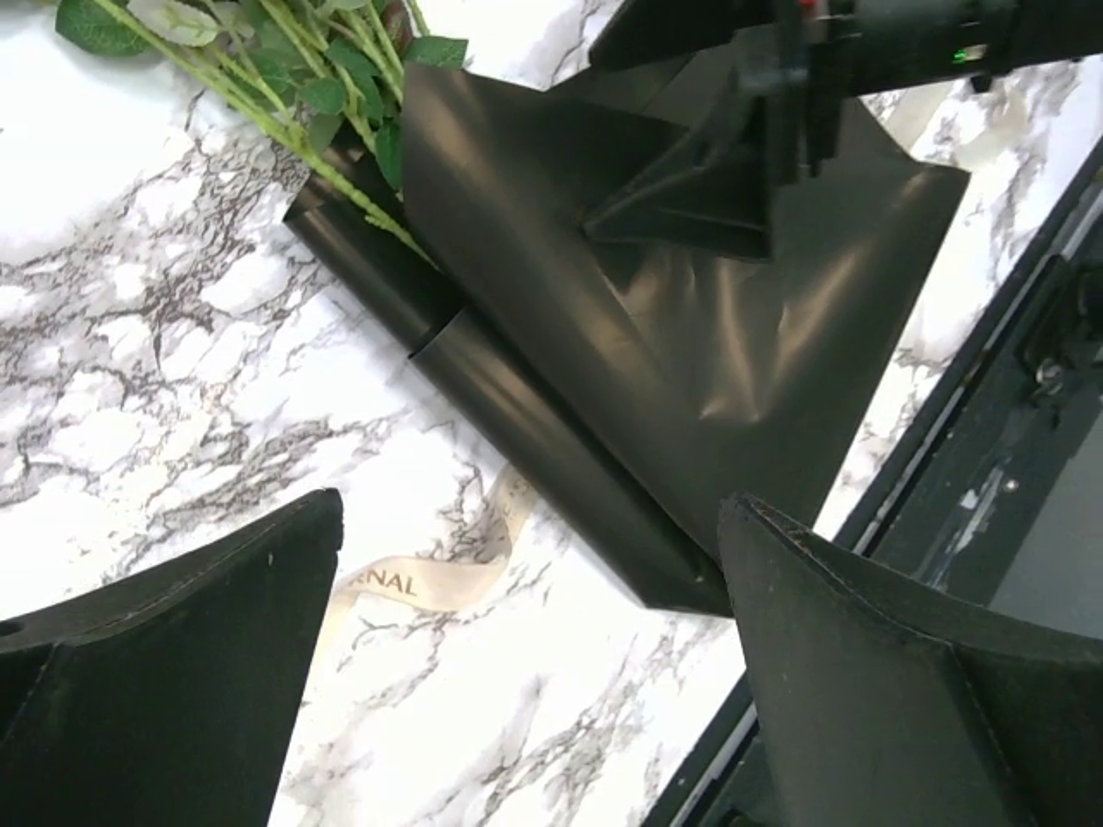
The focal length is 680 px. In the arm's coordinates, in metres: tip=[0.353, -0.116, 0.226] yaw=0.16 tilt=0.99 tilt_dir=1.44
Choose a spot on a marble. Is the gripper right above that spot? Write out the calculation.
Marble: pixel (197, 378)
Spot straight below the gripper: (381, 478)
Gap right in the image ≈ -0.084 m
Gap up in the image ≈ 0.047 m
Image right, in the arm's axes = (cos(yaw), sin(yaw)) = (cos(0.16), sin(0.16)) = (0.987, 0.159)
Image up, in the arm's axes = (-sin(yaw), cos(yaw)) = (-0.159, 0.987)
Move = gap right × image right + gap up × image up = -0.084 × (0.987, 0.159) + 0.047 × (-0.159, 0.987) = (-0.090, 0.033) m
Goal = tip + move = (0.353, -0.116) + (-0.090, 0.033) = (0.263, -0.083) m
Distance to move = √((-0.090)² + 0.033²) = 0.096 m
Lined up (within 0.02 m)? 0.096 ≥ 0.02, so no
